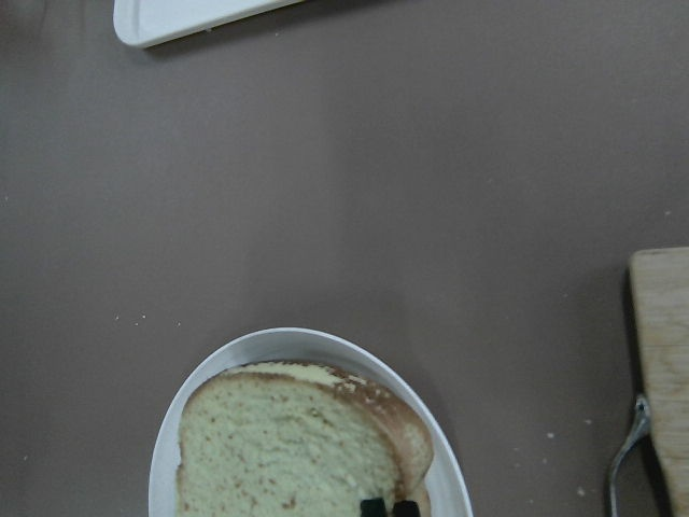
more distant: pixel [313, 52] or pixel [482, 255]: Pixel [313, 52].
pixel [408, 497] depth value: 0.17 m.
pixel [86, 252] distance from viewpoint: 0.40 m.
